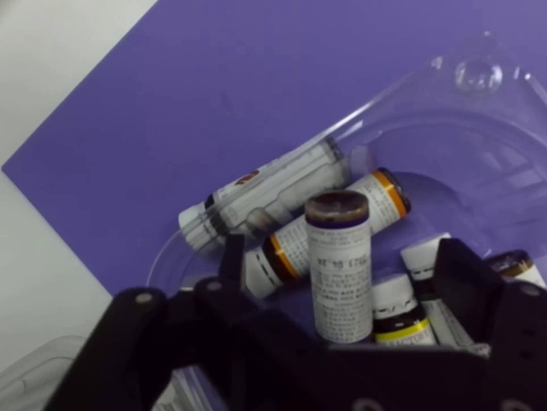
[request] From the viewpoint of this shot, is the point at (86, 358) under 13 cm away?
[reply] Yes.
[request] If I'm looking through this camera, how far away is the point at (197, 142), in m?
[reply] About 0.211 m.
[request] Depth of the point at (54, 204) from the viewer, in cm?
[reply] About 21.9 cm.
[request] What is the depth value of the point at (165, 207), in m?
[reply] About 0.211 m.
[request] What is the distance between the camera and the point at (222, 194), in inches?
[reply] About 7.3 in.
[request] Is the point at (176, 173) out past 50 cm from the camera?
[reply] No.
